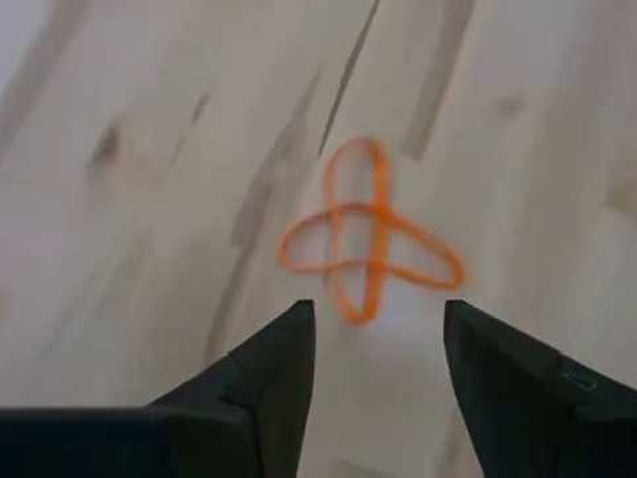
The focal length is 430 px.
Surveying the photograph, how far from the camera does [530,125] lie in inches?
7.79

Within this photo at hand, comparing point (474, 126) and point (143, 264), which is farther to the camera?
point (474, 126)

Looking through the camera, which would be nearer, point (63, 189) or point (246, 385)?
point (246, 385)

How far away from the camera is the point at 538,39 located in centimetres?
20.7

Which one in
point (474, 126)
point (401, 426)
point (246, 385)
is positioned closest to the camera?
point (246, 385)

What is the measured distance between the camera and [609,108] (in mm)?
202

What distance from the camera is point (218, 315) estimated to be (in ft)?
0.57

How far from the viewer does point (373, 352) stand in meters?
0.17

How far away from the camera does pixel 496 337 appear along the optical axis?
0.264 ft

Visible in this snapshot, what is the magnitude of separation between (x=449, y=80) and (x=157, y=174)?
13.8 centimetres

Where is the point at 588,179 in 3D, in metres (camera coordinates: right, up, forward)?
(0.128, 0.028, 0.195)

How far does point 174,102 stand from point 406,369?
150 mm

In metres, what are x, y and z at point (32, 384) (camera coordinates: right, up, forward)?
(-0.107, -0.054, 0.165)

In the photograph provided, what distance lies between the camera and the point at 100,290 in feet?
0.56

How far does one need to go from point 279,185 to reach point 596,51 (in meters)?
0.17

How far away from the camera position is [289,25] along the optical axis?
0.20 m

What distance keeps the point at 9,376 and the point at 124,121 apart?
0.354 feet

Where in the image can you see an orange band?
[368, 246]
